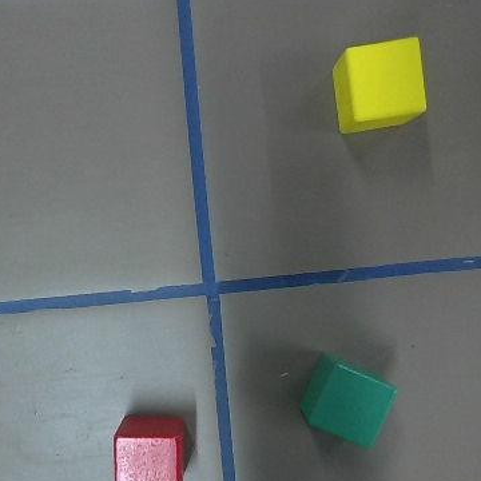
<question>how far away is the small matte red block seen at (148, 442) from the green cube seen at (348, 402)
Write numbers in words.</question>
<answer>one hundred forty-six millimetres</answer>
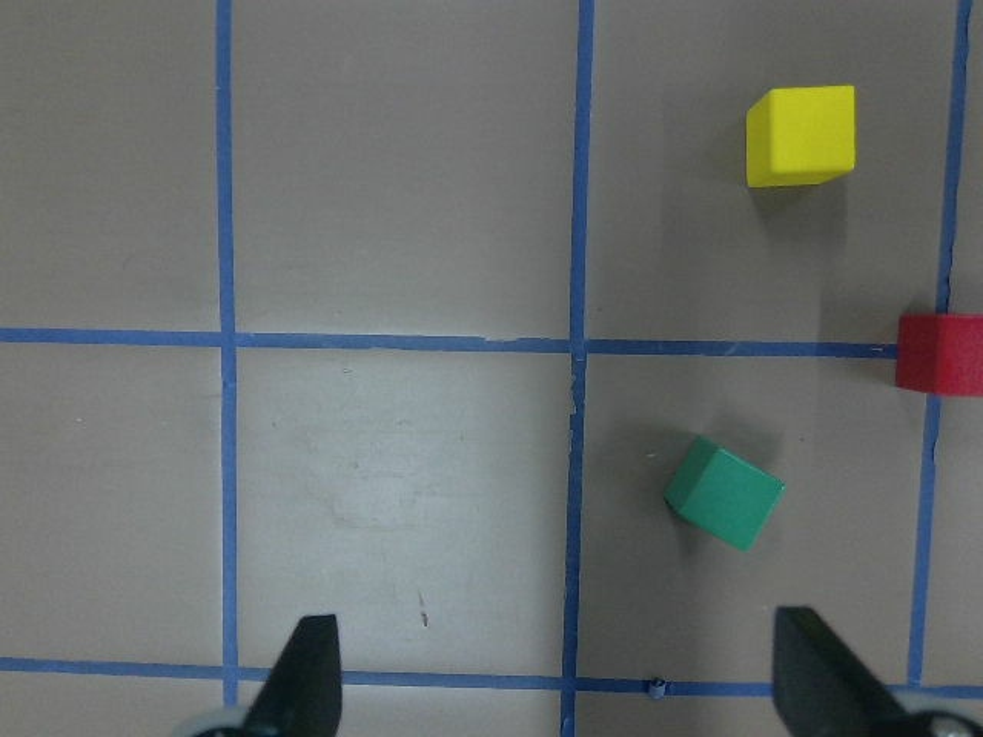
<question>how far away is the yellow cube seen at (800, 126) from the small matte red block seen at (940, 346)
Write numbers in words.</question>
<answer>one hundred fifty-seven millimetres</answer>
